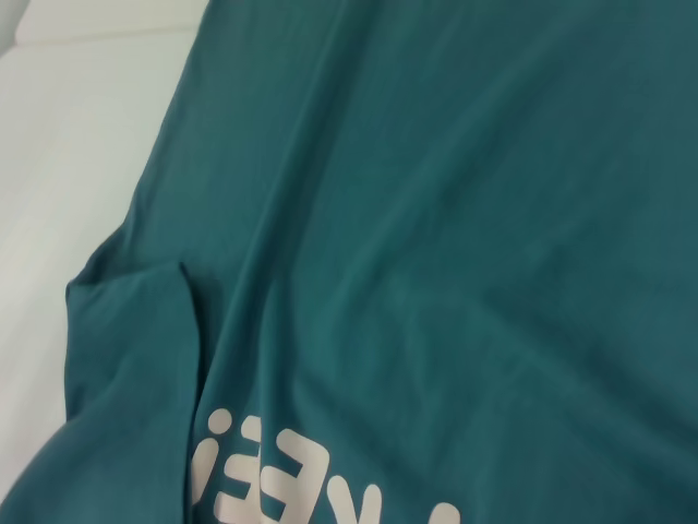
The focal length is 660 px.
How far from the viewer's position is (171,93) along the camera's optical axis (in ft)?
1.714

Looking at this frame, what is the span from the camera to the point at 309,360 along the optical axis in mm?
348

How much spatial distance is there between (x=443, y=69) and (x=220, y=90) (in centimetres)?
18.3

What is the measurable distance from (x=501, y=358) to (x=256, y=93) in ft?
0.882

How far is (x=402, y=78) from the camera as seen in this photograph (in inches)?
15.52

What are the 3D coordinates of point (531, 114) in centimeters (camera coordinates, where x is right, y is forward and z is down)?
(8.9, 33.7, -7.6)

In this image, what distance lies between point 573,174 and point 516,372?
99 mm

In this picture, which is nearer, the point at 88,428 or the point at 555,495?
the point at 555,495

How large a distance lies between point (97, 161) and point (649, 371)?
0.446 metres

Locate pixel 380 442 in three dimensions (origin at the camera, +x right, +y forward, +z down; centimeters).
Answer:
(1.1, 30.9, 8.3)

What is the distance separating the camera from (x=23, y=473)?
401mm

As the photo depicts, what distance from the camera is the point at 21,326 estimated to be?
504 millimetres

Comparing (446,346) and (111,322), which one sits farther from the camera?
(111,322)

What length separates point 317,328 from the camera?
0.352m

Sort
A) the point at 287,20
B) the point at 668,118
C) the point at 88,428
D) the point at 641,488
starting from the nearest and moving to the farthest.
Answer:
the point at 641,488
the point at 668,118
the point at 88,428
the point at 287,20

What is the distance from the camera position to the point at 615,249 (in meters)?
0.288

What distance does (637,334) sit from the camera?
0.879ft

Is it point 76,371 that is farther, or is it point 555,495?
point 76,371

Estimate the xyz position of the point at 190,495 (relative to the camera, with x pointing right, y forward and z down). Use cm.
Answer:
(-8.5, 34.5, 11.9)

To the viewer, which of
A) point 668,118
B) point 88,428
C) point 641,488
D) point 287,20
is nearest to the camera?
point 641,488

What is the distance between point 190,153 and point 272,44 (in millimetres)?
97

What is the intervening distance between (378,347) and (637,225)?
131mm

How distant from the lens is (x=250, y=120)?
45.4 centimetres
